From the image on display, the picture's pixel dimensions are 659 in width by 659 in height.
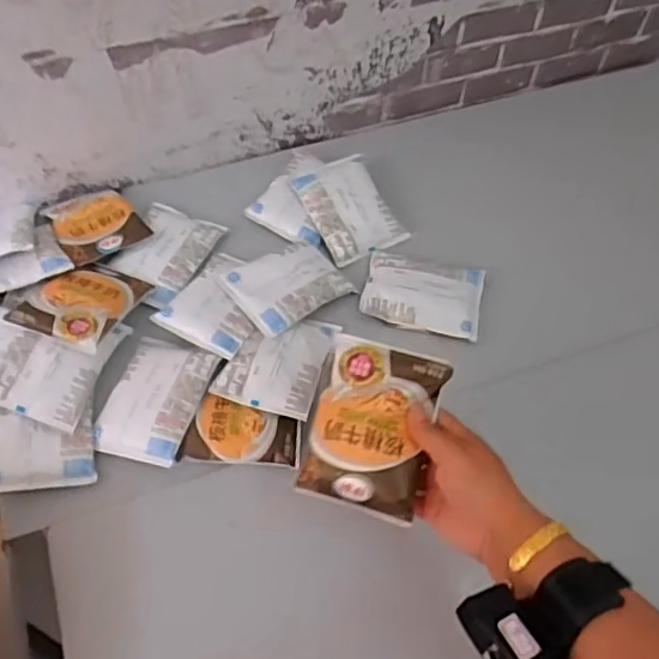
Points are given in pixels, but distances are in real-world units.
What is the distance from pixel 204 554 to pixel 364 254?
38.3 cm

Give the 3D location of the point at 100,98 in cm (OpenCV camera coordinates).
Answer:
(-24.9, -25.0, 74.4)

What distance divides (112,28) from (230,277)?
275 mm

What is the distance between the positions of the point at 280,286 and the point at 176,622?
345 millimetres

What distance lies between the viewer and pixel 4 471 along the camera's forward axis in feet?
2.066

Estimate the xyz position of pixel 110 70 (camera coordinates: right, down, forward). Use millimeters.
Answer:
(-230, -272, 720)

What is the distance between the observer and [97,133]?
0.781 m

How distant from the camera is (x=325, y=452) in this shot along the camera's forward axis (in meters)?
0.534

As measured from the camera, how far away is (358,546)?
57.7cm

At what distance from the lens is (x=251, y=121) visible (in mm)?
852

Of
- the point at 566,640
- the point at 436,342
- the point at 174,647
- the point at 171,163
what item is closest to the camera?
the point at 566,640

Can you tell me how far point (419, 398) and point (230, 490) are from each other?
0.696 feet

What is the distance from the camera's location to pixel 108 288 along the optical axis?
71.8cm

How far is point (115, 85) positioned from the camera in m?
0.738

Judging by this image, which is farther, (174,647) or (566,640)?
(174,647)

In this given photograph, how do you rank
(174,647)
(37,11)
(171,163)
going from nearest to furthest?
(174,647)
(37,11)
(171,163)

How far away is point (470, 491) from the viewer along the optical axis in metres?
0.486

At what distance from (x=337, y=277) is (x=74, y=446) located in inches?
12.77

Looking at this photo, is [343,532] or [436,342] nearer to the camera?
[343,532]

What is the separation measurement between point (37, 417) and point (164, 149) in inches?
14.23

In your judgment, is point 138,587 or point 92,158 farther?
point 92,158

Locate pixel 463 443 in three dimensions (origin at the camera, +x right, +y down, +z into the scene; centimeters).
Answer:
(9.7, 8.3, 49.8)

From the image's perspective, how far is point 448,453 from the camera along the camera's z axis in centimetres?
49.9
